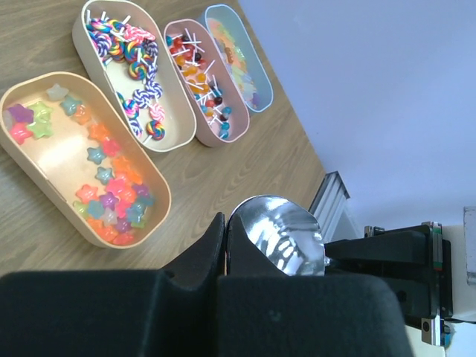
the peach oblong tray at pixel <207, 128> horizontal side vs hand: left
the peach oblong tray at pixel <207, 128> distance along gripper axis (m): 0.250
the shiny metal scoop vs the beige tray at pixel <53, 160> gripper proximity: shiny metal scoop
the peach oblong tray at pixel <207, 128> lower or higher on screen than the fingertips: higher
